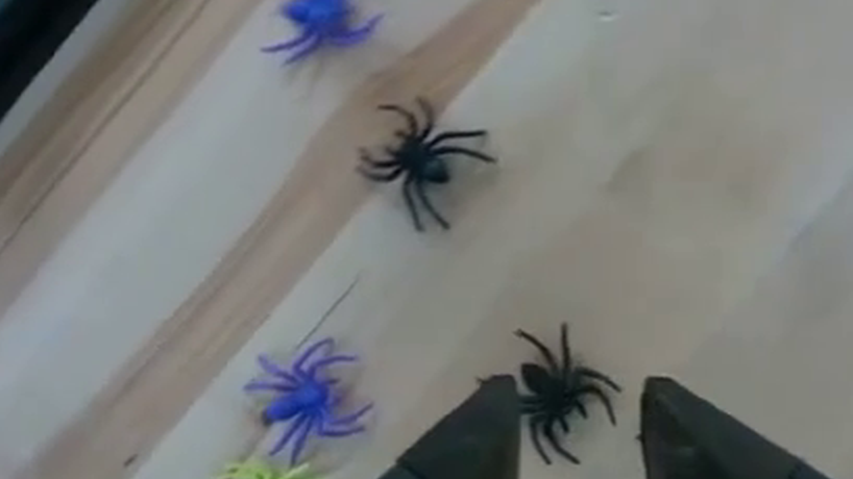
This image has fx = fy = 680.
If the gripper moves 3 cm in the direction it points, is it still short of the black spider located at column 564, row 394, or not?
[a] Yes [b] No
[a] Yes
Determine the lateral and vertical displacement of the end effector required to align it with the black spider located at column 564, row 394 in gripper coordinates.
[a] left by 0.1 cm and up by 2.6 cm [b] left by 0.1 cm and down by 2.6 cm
[b] left by 0.1 cm and down by 2.6 cm
